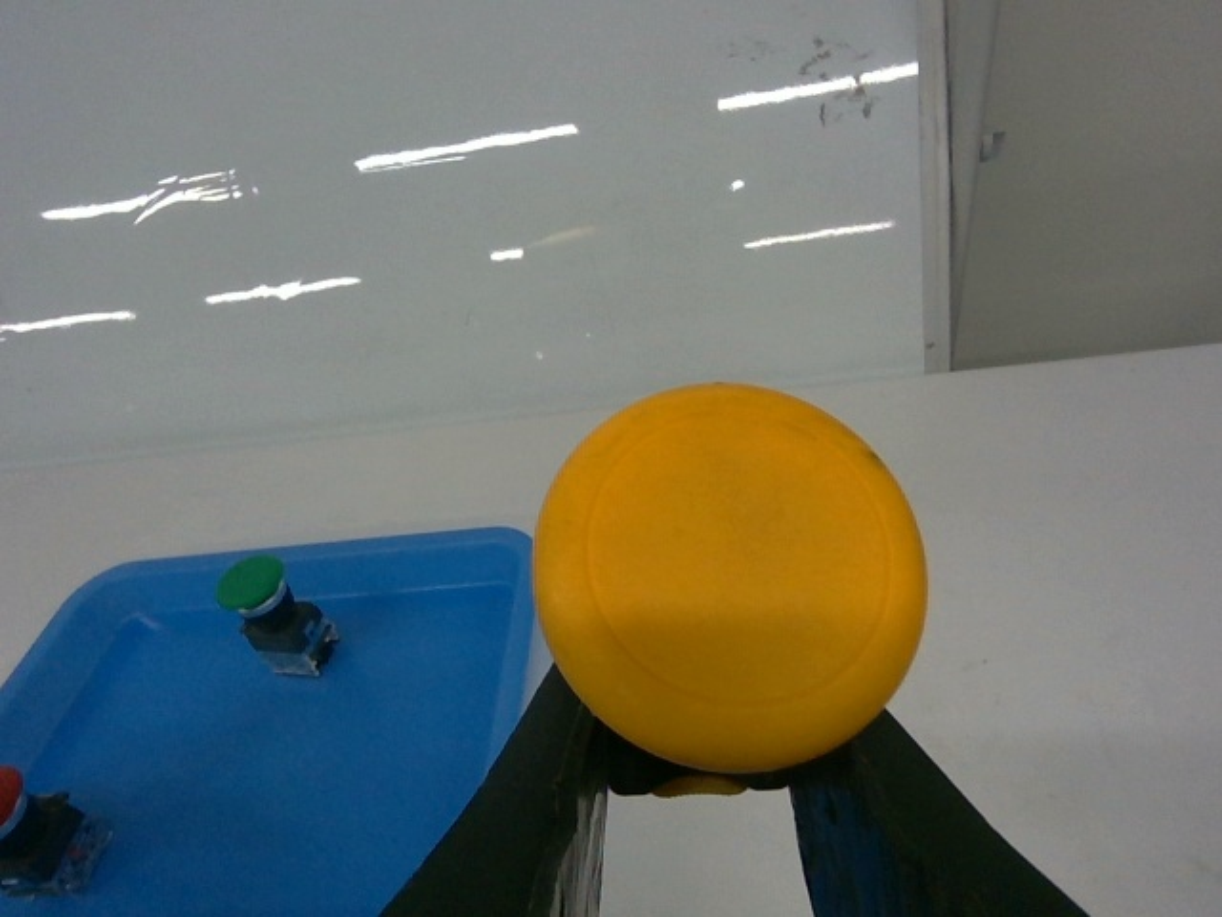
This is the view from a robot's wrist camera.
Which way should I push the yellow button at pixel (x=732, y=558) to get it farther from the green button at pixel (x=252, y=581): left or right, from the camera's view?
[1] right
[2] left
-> 1
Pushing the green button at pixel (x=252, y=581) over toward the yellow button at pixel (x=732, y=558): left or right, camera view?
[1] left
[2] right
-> 2
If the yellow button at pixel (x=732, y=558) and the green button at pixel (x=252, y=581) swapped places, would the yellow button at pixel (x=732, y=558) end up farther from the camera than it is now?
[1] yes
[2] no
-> 1
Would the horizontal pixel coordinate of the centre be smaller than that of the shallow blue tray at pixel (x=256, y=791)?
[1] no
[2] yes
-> 1
